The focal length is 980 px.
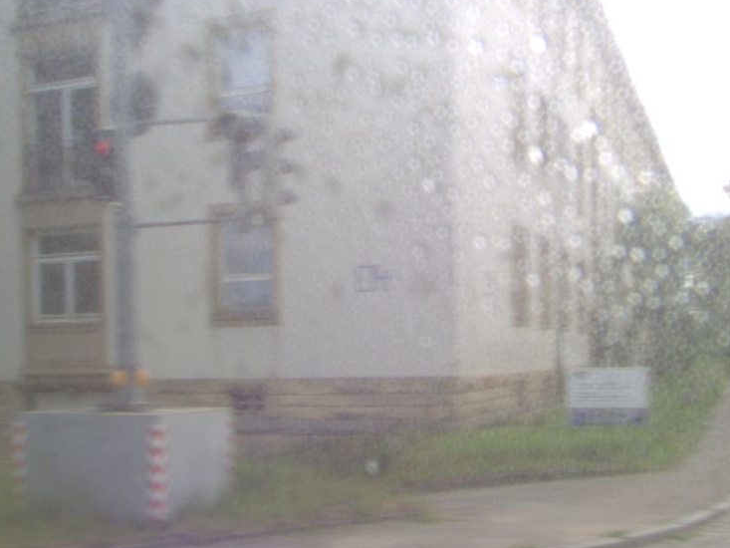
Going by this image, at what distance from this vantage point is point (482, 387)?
18.5 m

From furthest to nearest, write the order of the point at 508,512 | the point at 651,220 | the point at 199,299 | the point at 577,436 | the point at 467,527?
the point at 651,220, the point at 199,299, the point at 577,436, the point at 508,512, the point at 467,527

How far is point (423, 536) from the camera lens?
8.13 meters

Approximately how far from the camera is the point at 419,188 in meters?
17.6

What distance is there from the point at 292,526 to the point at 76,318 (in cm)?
1330

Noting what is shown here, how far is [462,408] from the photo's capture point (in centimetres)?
1722

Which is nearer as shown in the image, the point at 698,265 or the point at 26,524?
the point at 26,524

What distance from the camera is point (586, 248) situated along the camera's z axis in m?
31.5

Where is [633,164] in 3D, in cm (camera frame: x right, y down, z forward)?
(1218, -467, 4540)

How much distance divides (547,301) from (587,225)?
22.5ft

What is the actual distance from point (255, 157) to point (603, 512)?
4.94 meters

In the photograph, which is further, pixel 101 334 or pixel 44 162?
pixel 44 162

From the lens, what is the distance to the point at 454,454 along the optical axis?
14.3 metres

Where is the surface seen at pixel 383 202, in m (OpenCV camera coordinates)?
(0.33, -1.22, 17.83)

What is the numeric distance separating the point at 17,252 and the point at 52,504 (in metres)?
13.7

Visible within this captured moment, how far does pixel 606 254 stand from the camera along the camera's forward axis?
118 feet

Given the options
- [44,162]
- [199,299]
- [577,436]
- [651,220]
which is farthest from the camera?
[651,220]

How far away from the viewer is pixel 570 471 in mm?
12942

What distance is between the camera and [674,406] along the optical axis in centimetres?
2189

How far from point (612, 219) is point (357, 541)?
1251 inches

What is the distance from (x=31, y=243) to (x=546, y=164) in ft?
42.5

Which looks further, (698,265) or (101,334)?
(698,265)

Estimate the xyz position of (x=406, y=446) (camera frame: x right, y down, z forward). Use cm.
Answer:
(66, 264, 1538)
